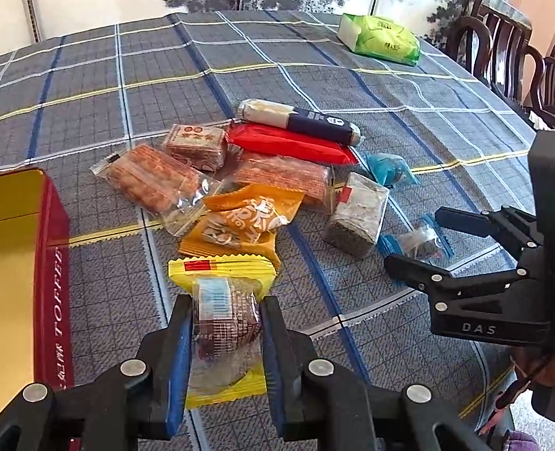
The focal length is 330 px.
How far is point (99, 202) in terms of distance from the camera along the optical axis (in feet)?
0.753

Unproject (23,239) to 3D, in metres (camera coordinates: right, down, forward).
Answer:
(-0.193, 0.012, 0.196)

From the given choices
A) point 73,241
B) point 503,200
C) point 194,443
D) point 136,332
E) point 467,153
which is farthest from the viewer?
point 467,153

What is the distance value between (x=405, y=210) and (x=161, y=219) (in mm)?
208

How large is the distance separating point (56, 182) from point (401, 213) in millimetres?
305

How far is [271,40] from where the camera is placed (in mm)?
480

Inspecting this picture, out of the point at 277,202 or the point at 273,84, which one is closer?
the point at 277,202

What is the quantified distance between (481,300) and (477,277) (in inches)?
0.91

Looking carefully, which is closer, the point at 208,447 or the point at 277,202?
the point at 208,447

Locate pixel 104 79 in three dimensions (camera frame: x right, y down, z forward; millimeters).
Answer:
(-215, -189, 346)

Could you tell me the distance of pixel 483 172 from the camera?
353 mm

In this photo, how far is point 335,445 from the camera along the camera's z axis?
0.052 meters

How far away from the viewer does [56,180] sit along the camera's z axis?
23.5cm

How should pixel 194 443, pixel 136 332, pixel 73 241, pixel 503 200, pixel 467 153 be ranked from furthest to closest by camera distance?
pixel 467 153, pixel 503 200, pixel 73 241, pixel 136 332, pixel 194 443

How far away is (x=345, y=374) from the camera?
74 mm

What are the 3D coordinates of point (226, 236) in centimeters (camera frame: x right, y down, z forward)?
(-3.3, 0.7, 20.9)

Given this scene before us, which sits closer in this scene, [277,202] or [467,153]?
[277,202]

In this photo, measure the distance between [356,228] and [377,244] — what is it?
0.126 feet

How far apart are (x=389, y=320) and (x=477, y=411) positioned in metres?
0.104

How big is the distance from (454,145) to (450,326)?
29.6cm

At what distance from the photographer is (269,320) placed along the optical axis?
3.87 inches

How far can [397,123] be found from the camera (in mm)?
375

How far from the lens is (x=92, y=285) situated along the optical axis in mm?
190
